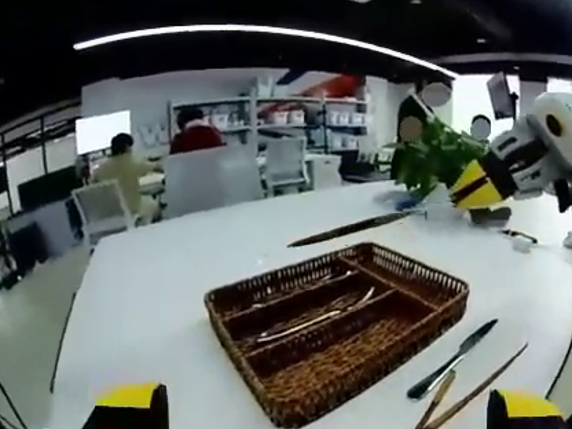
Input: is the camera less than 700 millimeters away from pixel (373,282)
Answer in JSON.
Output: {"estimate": true}
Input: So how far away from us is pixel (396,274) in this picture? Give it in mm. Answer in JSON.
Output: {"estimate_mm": 519}
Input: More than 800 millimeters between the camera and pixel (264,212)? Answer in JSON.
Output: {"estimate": true}
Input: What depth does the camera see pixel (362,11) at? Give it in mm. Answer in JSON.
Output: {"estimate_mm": 2785}
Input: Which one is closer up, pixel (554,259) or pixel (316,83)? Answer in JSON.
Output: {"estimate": "pixel (554,259)"}
